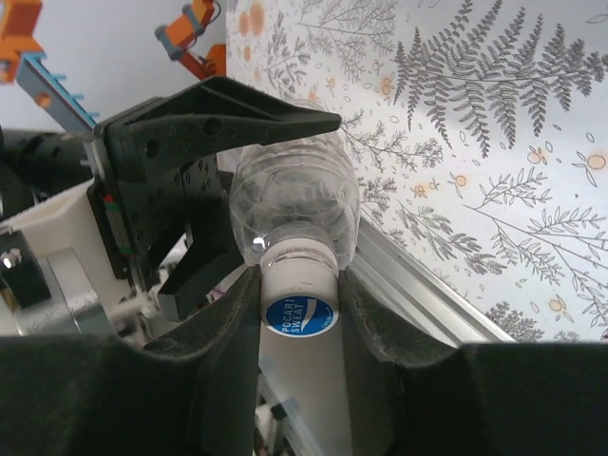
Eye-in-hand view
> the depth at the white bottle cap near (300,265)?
5.4 in
